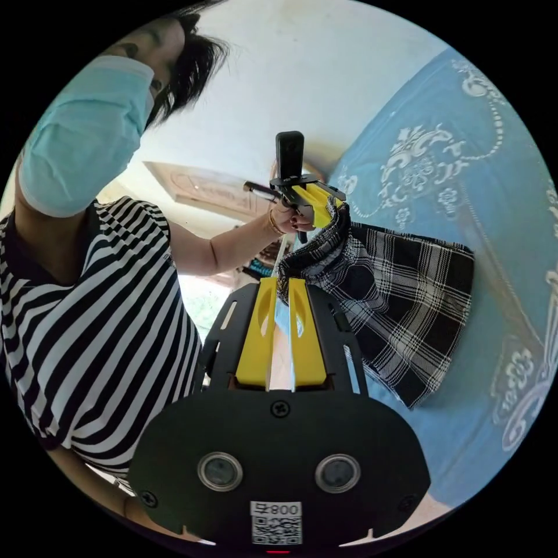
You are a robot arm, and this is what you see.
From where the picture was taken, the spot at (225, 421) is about 4.0 cm away.
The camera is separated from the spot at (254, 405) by 4.5 cm.
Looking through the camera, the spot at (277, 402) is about 4.7 cm away.
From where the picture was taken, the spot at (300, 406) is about 4.5 cm away.
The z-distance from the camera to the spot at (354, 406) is 4.4 cm.
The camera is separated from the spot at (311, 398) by 4.8 cm.
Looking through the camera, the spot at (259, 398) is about 4.8 cm away.
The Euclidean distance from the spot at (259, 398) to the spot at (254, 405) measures 0.3 cm.
